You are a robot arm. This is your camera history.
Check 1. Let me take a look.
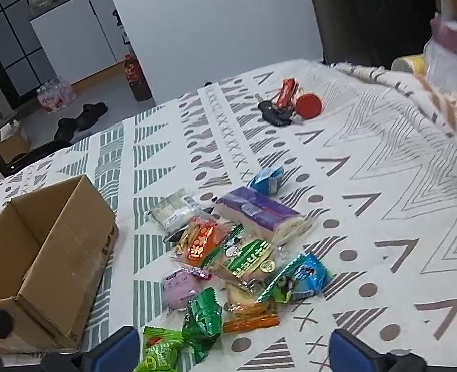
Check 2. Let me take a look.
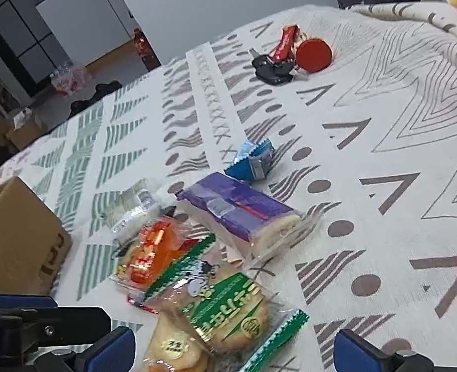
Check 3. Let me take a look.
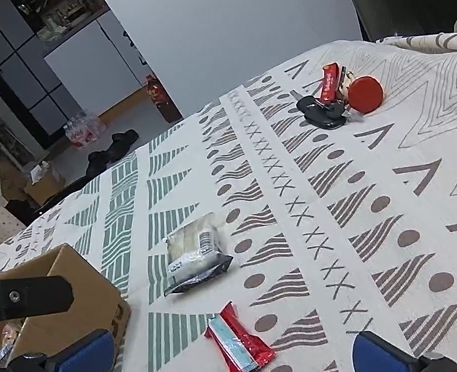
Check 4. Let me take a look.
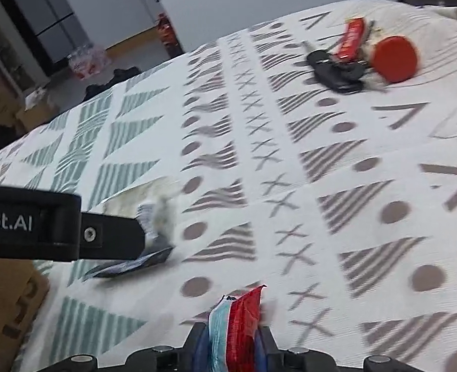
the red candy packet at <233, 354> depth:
11.7 centimeters
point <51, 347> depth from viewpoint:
21.7 centimeters
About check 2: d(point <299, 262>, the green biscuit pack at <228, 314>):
6.7 centimeters
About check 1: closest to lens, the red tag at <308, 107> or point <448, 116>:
point <448, 116>
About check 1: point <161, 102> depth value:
178.0 centimeters
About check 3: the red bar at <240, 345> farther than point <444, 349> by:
7.1 centimeters
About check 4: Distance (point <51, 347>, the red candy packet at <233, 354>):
16.6 centimeters
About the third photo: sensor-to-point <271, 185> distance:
39.4 centimeters
